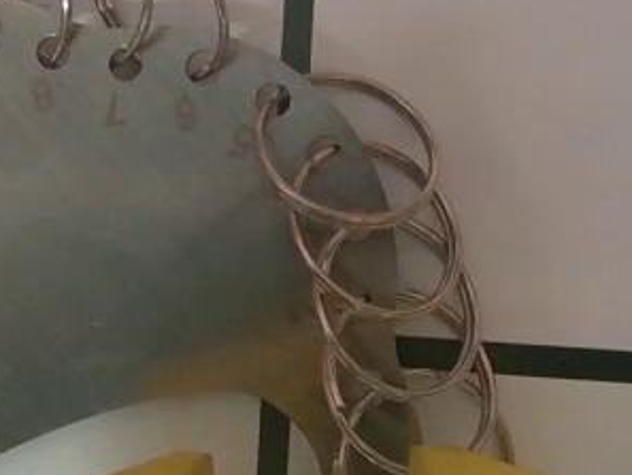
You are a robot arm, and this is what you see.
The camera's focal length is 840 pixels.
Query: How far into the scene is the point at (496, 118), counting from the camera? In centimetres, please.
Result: ~10.7 cm
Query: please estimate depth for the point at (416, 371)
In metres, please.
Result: ~0.107 m
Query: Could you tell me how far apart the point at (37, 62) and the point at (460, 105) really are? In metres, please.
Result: ~0.055 m
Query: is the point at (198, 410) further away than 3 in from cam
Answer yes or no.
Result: yes
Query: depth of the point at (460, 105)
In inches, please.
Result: ~4.2 in
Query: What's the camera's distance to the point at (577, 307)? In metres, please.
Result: ~0.107 m
